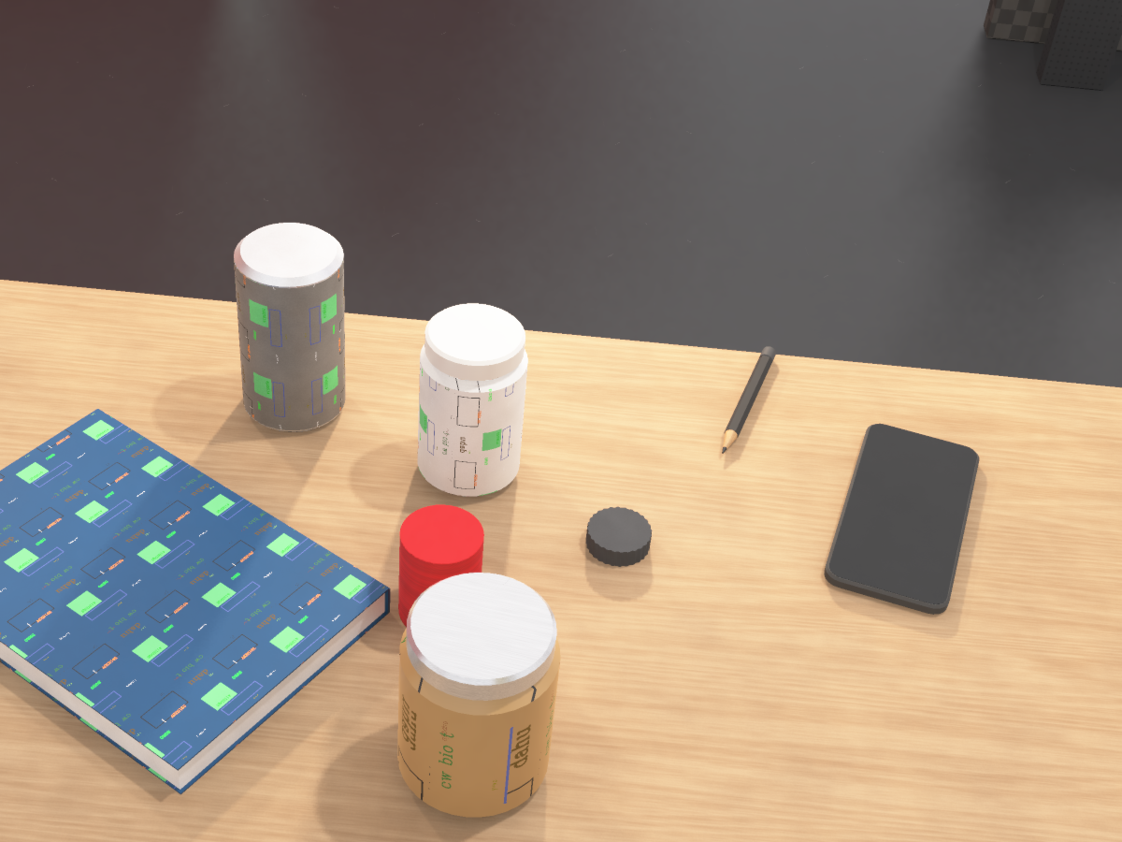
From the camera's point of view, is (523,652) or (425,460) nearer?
(523,652)

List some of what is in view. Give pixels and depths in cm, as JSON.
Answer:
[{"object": "can", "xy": [291, 326], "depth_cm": 97.8}, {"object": "jar", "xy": [471, 399], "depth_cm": 94.6}]

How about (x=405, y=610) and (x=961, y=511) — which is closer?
(x=405, y=610)

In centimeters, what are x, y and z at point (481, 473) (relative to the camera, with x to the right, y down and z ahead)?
(-4.9, 3.2, 98.6)

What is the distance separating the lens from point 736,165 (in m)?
3.000

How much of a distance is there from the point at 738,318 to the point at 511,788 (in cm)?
188.6

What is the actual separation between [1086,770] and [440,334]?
17.16 inches

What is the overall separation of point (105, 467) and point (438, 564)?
23.4 centimetres

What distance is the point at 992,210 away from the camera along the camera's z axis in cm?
295.0

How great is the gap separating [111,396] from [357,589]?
252 millimetres

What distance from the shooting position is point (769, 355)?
3.684 feet

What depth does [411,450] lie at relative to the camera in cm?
103.4

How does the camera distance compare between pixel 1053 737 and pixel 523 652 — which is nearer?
pixel 523 652

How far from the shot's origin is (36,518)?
0.933 meters

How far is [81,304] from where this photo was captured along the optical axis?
1.122m

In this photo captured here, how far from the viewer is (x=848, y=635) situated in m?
0.941

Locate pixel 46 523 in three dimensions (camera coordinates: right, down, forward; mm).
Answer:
(-297, 59, 931)

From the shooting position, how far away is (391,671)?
2.935 ft
